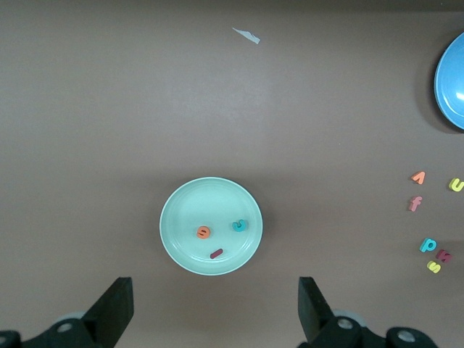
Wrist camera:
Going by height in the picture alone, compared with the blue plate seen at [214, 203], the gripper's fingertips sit lower.
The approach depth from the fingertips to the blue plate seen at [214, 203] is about 38.8 centimeters.
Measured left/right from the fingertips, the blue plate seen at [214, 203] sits 2.8 centimeters to the left.
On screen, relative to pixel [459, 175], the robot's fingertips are lower.
